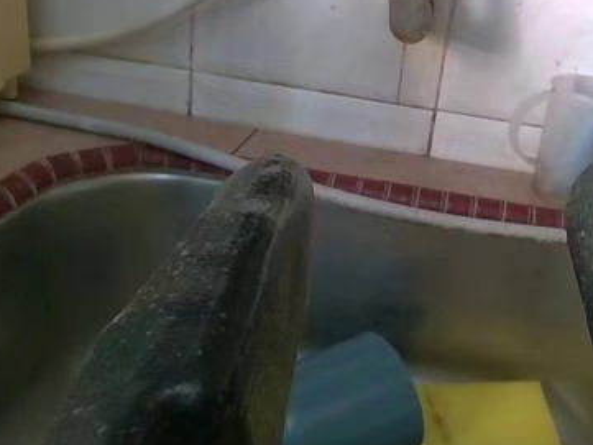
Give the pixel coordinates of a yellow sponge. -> x=490, y=419
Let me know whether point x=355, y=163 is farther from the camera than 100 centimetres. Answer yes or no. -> No
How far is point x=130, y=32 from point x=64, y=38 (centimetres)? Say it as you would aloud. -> Five centimetres
